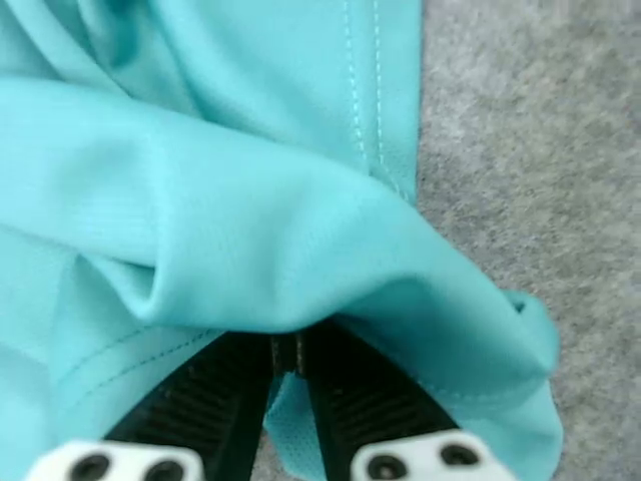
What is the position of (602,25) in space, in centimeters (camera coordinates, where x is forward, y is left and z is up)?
(10.0, -6.4, 4.6)

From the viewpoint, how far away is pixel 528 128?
0.107 m

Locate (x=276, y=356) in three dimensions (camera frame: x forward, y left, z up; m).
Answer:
(0.113, 0.008, -0.030)

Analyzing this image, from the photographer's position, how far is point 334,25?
0.319 feet

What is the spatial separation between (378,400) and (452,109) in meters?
0.066

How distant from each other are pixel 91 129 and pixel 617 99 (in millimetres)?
116

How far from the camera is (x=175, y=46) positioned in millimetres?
99

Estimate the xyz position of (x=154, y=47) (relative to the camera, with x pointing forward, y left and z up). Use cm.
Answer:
(10.0, 3.4, 4.1)

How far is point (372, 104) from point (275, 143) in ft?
0.076

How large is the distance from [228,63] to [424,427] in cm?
8.3

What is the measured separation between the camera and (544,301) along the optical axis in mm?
121

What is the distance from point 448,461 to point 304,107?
7.4 cm

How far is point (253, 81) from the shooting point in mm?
100

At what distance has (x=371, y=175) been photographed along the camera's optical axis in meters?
0.107

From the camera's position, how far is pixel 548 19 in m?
0.099

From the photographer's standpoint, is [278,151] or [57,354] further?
[57,354]

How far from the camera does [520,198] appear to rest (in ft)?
0.368

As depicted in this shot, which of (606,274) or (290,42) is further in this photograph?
(606,274)

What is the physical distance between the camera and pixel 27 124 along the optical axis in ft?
0.315

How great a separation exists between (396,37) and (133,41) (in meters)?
0.057

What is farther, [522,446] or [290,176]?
[522,446]
